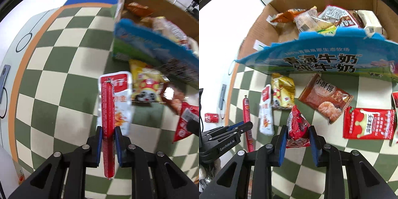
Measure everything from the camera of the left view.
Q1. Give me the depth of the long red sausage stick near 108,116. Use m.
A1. 0.108 m

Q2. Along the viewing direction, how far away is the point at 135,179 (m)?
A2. 0.037 m

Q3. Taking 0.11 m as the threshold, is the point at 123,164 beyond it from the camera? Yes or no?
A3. no

